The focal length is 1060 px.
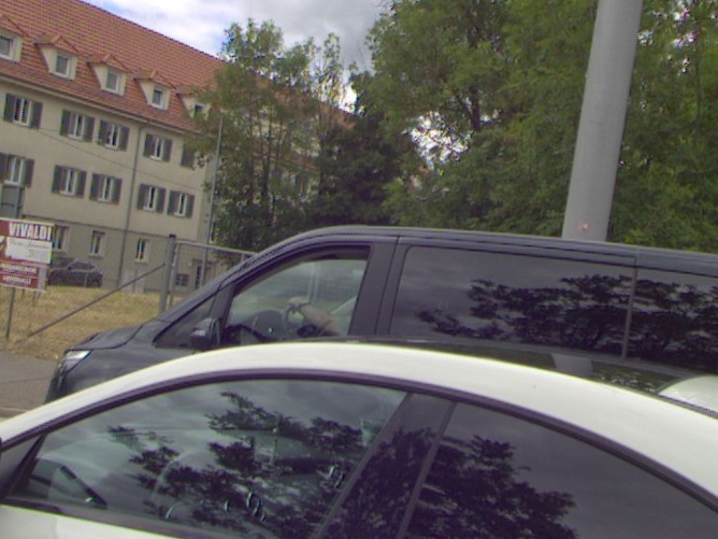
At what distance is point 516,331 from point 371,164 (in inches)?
1712

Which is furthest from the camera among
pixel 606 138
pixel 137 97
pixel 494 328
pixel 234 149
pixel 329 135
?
pixel 137 97

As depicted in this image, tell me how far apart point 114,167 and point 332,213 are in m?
18.8

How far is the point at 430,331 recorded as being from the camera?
2.36 meters

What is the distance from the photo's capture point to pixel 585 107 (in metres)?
10.5

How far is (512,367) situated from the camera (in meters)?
2.03

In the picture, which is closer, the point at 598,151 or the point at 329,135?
the point at 598,151

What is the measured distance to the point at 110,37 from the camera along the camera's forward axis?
203ft

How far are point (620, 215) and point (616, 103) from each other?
135 centimetres

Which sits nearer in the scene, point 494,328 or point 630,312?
point 494,328

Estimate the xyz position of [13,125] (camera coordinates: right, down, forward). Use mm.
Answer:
(-17084, -6799, 51879)

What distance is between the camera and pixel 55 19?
57.8 m

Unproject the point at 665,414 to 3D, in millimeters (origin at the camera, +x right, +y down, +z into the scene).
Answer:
(553, 253, 1934)

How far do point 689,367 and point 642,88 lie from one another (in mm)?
8277

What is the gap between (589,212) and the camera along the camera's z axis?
9.58 meters

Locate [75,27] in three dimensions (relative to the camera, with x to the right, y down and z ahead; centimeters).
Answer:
(-1592, -1304, 5921)

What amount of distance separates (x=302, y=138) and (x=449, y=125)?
18.2 m

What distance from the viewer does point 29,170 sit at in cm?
5311

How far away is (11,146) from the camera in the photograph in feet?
170

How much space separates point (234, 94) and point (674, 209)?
1316 inches

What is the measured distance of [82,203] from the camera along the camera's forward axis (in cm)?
5670

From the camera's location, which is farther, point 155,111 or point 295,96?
point 155,111

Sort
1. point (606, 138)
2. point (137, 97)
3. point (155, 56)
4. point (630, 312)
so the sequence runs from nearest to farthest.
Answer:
point (630, 312) < point (606, 138) < point (137, 97) < point (155, 56)
